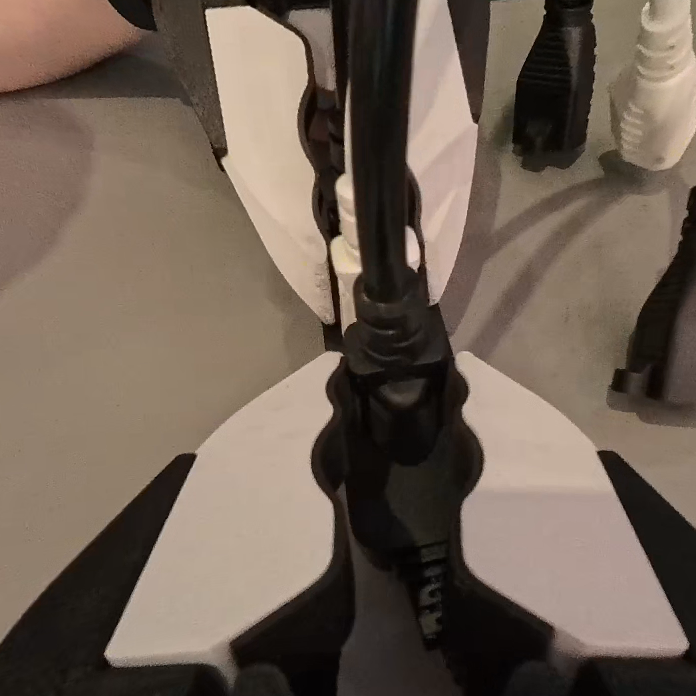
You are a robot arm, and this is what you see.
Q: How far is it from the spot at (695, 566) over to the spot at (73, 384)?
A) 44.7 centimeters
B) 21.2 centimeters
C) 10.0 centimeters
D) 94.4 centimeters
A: B)
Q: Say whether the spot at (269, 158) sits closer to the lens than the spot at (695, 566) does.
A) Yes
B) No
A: B)
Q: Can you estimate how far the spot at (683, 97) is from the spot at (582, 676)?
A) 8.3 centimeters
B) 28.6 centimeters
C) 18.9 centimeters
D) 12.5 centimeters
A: C)
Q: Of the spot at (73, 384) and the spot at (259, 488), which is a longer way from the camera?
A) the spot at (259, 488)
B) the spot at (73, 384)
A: B)
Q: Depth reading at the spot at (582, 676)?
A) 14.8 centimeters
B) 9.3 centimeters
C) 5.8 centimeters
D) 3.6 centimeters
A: C)
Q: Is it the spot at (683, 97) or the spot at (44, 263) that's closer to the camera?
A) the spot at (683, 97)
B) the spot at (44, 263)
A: A)
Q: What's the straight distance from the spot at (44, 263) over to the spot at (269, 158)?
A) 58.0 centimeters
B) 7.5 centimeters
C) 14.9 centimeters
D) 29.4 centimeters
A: C)
